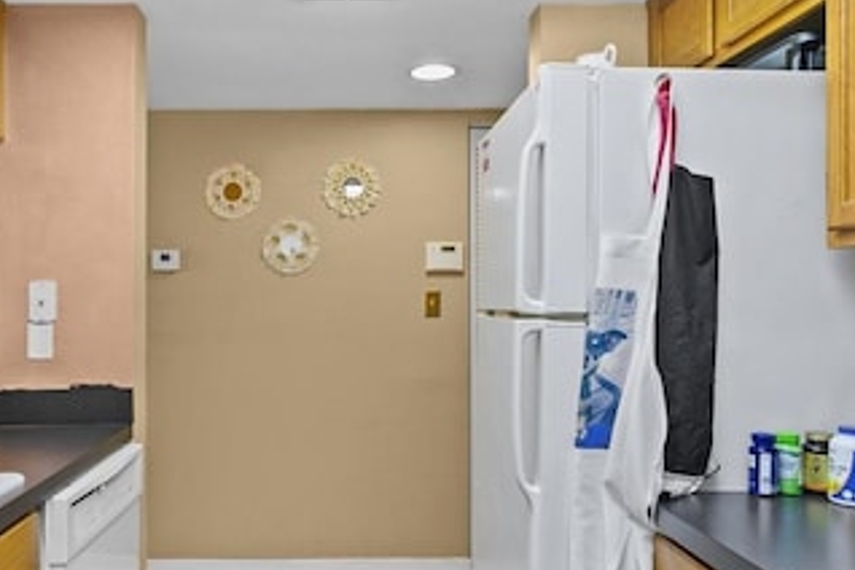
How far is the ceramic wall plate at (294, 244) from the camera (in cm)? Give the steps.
Edges: (261, 247), (319, 247)
True span ≈ 27.2 cm
Span in pixels = 319 - 261 = 58 px
Focal length ≈ 820 px
Depth = focal length × true span / span in pixels = 820 × 27.2 / 58 = 384.6 cm
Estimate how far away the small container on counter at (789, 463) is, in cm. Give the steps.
Edges: (788, 431), (790, 496)
True span ≈ 13.1 cm
Span in pixels = √((790 - 788)² + (496 - 431)²) = 65 px
Depth = focal length × true span / span in pixels = 820 × 13.1 / 65 = 165.3 cm
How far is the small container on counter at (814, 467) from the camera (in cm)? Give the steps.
Edges: (816, 431), (813, 494)
True span ≈ 12.8 cm
Span in pixels = √((816 - 813)² + (494 - 431)²) = 63 px
Depth = focal length × true span / span in pixels = 820 × 12.8 / 63 = 166.6 cm
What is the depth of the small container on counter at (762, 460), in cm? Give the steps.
Edges: (761, 431), (762, 496)
True span ≈ 13.2 cm
Span in pixels = √((762 - 761)² + (496 - 431)²) = 65 px
Depth = focal length × true span / span in pixels = 820 × 13.2 / 65 = 166.5 cm
